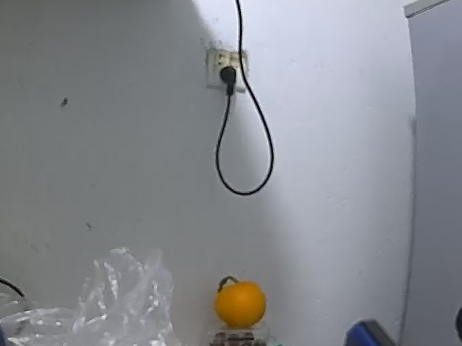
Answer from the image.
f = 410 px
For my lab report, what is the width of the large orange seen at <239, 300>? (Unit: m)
My estimate is 0.095 m.
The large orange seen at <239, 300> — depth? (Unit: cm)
Maybe 73.2 cm.
